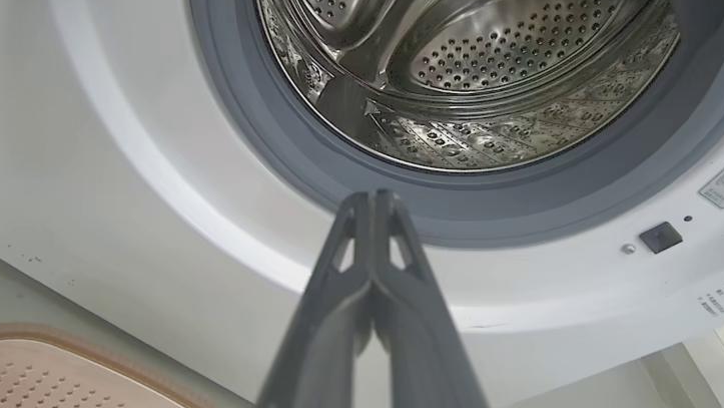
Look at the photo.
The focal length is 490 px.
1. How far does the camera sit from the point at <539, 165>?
15.6 inches
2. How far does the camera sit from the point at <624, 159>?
13.1 inches
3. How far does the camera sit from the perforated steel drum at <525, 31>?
25.5 inches
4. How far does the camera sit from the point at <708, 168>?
12.1 inches
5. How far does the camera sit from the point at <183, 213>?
15.4 inches
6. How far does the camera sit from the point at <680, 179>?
12.6 inches
